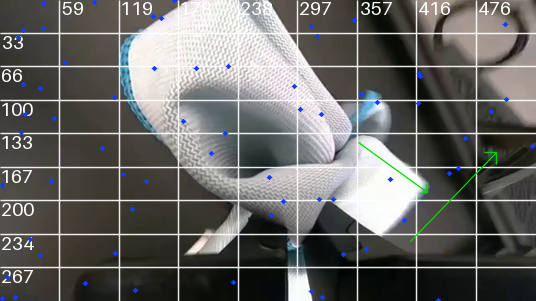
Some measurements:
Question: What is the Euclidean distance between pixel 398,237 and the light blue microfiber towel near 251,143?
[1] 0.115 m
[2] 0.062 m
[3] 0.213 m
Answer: 3

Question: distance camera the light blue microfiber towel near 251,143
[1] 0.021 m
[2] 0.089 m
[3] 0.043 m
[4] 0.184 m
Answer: 2

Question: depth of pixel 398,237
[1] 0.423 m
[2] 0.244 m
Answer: 2

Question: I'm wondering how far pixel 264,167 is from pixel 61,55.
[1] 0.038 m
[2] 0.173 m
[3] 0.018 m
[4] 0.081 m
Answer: 2

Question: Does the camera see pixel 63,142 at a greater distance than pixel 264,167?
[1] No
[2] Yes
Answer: 2

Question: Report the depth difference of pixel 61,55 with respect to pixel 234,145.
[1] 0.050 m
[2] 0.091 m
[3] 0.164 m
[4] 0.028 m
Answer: 2

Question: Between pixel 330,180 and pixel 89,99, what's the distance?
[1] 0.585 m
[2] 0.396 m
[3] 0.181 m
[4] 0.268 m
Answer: 3

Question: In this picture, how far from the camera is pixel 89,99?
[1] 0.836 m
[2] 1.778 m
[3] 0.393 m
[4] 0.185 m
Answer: 4

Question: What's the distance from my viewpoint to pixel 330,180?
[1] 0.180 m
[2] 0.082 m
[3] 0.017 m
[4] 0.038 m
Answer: 2

